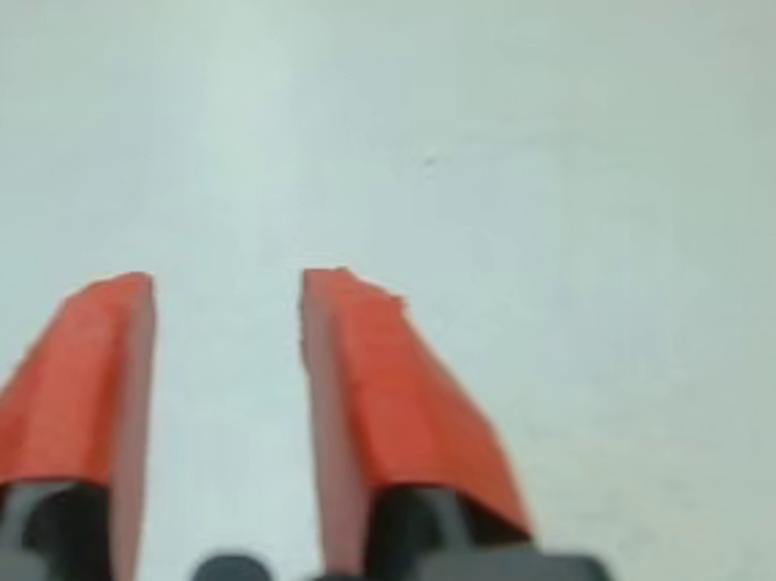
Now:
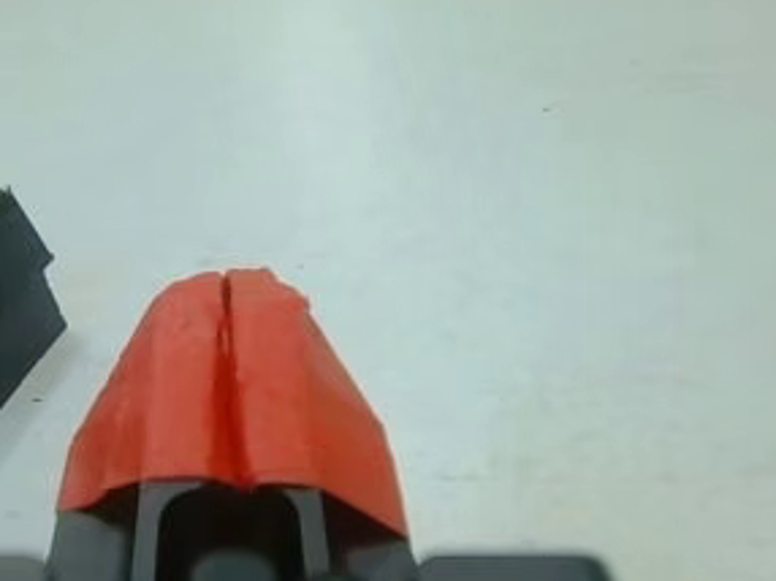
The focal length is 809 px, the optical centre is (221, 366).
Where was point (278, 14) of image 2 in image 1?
[193, 47]
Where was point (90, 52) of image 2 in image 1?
[5, 77]
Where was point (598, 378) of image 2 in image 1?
[486, 419]
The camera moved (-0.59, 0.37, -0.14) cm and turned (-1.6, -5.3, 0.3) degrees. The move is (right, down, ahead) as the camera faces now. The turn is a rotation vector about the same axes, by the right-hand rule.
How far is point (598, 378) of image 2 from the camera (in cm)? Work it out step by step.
Same point in image 1: (486, 419)
Lens distortion: small
Without the rotation = (486, 419) rotated by (1.6, 5.3, -0.3) degrees = (571, 396)
Parallax in x = 571 - 598 = -27 px
Pixels from centre = 571 - 221 = 350 px
Depth = (focal length * move right - pixels from centre * move ahead) / parallax = (809 * (-0.59) - 350 * (-0.14)) / (-27) = (-477.31 - (-49)) / (-27) = -428.31 / (-27) = 15.9 cm
